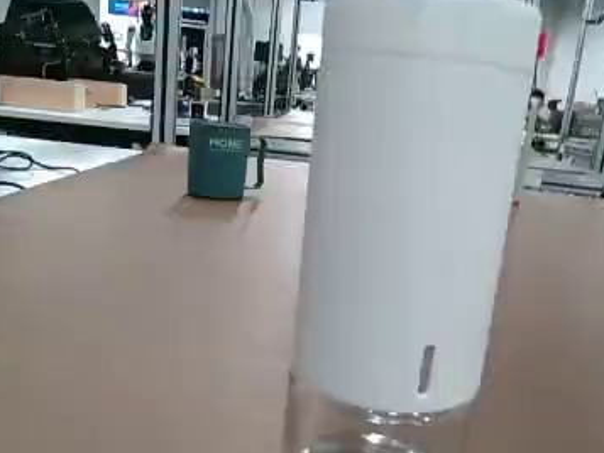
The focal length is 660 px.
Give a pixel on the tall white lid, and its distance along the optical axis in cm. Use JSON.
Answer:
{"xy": [413, 191], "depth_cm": 17.3}

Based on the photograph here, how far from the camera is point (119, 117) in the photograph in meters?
2.279

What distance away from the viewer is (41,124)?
215.3 cm

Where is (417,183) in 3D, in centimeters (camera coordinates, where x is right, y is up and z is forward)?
(3.0, 1.1, 17.3)

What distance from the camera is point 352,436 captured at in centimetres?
18.9

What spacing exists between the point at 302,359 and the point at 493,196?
7.5cm

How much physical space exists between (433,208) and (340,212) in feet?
0.084

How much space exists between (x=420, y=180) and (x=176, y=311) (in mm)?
313

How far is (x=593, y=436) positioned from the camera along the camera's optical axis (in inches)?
12.56

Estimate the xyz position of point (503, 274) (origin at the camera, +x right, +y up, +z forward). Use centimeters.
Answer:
(20.1, -4.8, 64.2)

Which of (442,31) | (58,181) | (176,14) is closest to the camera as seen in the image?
(442,31)

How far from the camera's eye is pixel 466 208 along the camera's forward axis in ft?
0.579

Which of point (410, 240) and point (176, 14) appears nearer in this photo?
point (410, 240)

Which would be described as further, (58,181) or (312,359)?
(58,181)

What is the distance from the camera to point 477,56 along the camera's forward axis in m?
0.166

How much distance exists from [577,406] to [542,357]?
7.2 centimetres

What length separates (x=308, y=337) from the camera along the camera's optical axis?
0.196 metres

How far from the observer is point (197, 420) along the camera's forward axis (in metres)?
0.307
